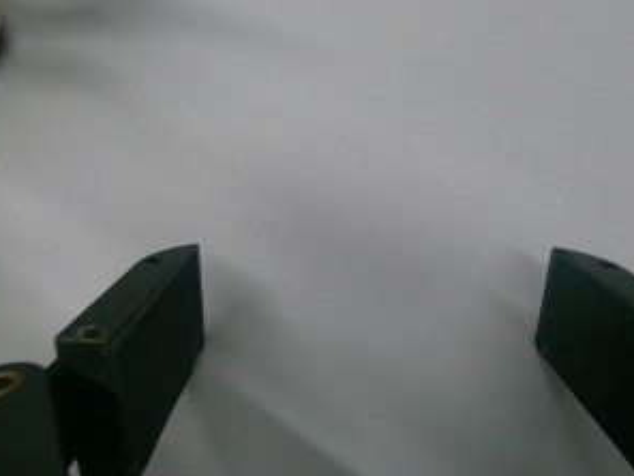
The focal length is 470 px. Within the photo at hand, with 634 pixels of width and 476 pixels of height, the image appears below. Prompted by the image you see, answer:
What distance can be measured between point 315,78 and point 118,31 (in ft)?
0.23

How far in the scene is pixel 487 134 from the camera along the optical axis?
5.18 inches

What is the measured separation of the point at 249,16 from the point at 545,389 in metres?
0.14

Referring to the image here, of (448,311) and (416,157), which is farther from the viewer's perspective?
(416,157)

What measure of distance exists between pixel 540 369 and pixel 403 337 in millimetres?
30

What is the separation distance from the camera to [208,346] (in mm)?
103

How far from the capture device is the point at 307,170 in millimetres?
126

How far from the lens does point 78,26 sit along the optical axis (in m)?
0.16

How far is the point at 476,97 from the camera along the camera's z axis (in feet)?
0.46

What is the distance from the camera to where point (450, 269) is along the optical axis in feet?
0.36

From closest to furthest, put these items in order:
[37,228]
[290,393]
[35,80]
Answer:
[290,393], [37,228], [35,80]

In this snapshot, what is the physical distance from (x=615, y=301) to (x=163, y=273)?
70mm

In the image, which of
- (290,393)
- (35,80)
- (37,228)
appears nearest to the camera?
(290,393)

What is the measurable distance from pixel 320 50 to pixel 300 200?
5.9 cm

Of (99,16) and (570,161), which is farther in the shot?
(99,16)

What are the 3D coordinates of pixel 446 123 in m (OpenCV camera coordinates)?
(0.038, -0.033, 0.134)

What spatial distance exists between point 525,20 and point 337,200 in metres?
0.10

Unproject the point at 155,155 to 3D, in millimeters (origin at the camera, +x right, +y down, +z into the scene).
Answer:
(-45, -23, 129)

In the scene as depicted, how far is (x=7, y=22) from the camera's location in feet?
0.52

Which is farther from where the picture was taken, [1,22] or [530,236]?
[1,22]

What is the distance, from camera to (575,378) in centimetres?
7.8

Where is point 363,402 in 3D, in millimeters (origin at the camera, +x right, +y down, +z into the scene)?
(10, 34, 96)

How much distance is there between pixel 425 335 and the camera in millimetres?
103
